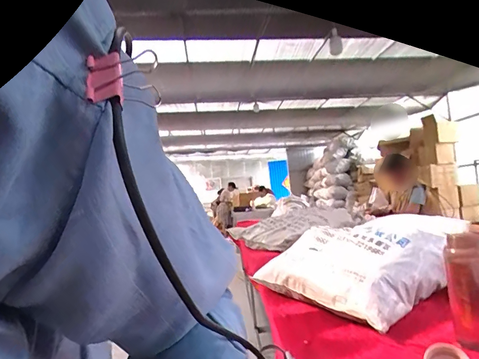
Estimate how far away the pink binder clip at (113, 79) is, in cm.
15.4
